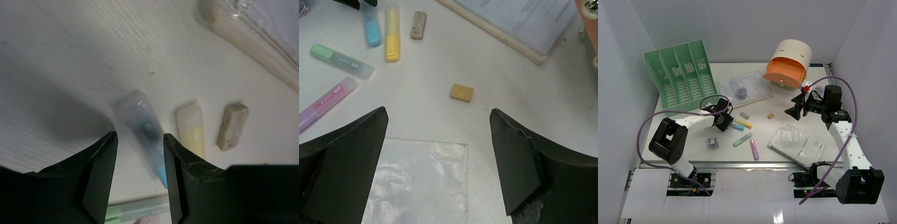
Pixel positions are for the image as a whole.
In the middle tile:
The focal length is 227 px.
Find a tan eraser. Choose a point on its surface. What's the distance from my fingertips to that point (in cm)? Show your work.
Where the fingertips would meet: pixel (438, 114), depth ≈ 14.9 cm
Tan eraser: pixel (461, 92), depth ≈ 36.0 cm
Forward = object depth - fingertip depth = 36.0 - 14.9 = 21.1 cm
Right of the fingertips ≈ 2.8 cm
Down from the fingertips ≈ -1.0 cm
Total distance = sqrt(forward^2 + right^2 + down^2) = sqrt(21.1^2 + 2.8^2 + (-1.0)^2) = 21.3 cm
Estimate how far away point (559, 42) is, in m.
0.40
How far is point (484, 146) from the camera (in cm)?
34.2
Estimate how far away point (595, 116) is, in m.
0.35
